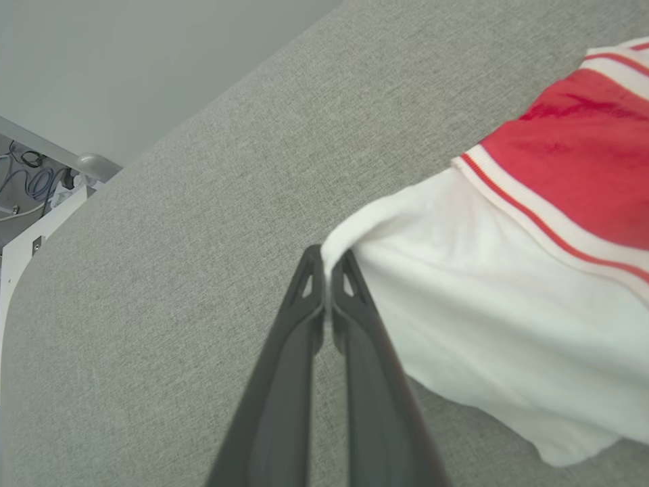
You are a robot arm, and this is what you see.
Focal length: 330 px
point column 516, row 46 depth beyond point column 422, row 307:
2.2 inches
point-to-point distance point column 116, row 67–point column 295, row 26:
9.9 inches
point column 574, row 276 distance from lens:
4.7 inches
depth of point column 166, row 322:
7.9 inches
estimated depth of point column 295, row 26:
18.0 inches
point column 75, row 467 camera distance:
7.9 inches
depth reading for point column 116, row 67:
16.4 inches
